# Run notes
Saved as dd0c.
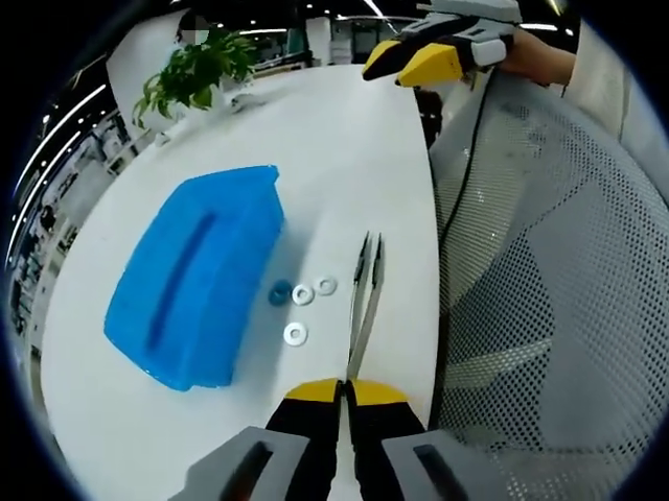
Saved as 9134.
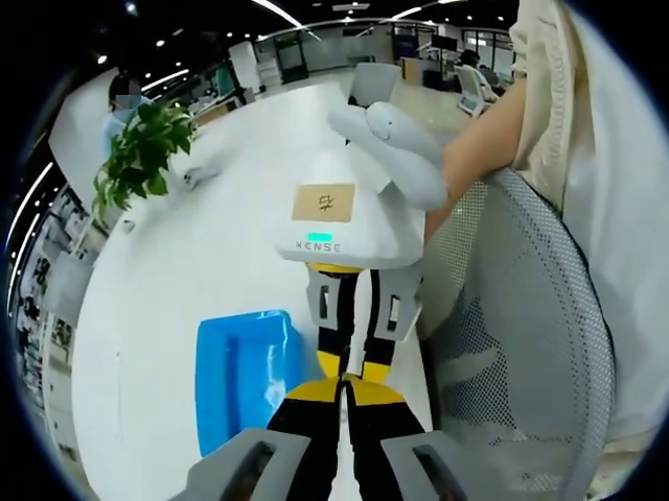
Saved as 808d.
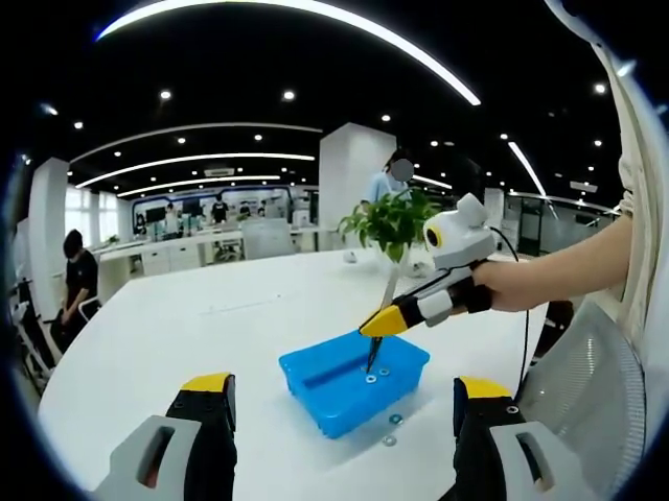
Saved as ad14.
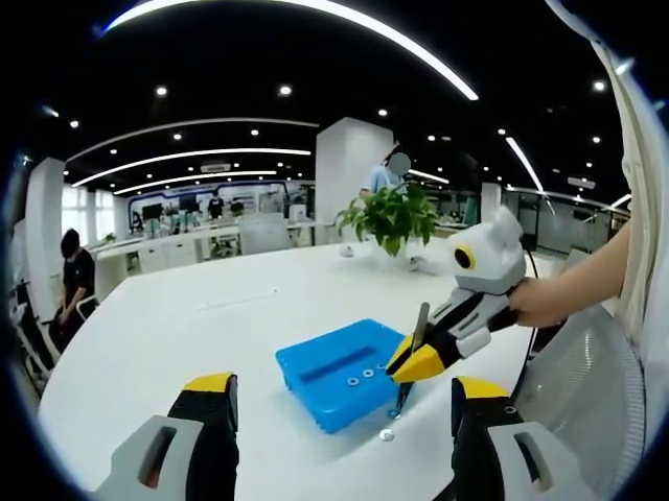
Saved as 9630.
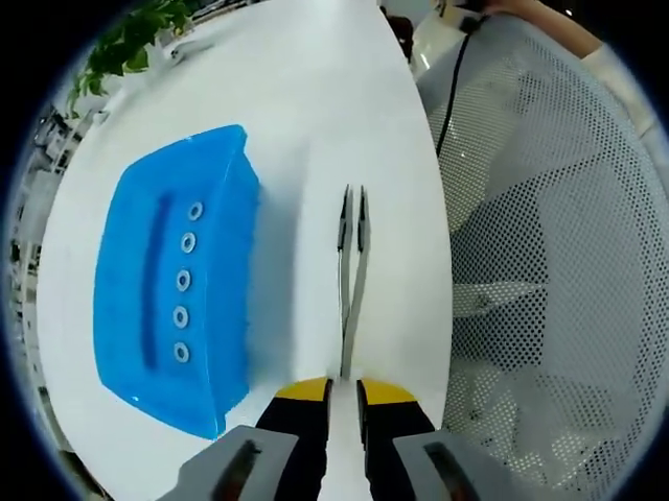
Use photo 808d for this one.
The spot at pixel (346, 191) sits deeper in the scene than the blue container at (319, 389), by 3.046 metres.
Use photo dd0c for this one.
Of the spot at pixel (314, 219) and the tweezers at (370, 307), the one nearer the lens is the tweezers at (370, 307).
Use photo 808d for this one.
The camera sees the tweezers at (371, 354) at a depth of 0.232 metres.
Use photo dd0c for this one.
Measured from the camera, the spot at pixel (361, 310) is 0.146 metres away.
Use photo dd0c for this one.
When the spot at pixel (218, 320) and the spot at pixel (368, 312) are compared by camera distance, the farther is the spot at pixel (368, 312).
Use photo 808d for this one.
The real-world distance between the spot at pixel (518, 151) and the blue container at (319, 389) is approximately 5.081 metres.
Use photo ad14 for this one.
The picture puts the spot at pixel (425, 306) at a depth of 0.194 metres.
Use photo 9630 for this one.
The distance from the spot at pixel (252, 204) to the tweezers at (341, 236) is 0.063 metres.
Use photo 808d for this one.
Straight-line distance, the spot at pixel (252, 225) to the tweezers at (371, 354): 1.719 metres.
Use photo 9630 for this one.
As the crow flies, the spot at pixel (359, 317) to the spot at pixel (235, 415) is 0.113 metres.
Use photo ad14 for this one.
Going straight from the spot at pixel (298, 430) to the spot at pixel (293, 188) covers 5.416 metres.
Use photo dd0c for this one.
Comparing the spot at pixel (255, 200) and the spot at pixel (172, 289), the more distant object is the spot at pixel (172, 289).
